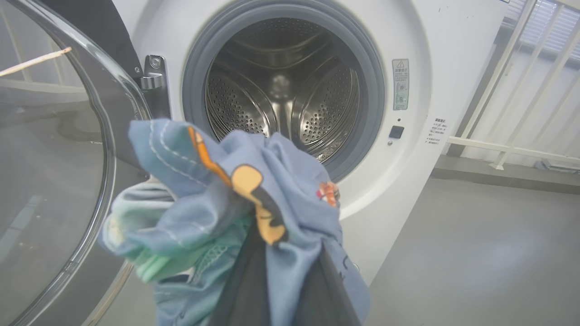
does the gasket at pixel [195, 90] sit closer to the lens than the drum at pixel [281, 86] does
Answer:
Yep.
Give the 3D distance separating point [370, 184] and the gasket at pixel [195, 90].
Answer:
13.8 in.
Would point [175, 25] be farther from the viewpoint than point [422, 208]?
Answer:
Nope.
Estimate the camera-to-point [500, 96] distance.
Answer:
50.2 in.
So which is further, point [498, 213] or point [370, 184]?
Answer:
Point [498, 213].
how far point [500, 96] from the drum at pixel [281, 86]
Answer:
61.0 in.
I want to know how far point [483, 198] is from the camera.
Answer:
47.1 in.
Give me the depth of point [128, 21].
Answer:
11.0 in.
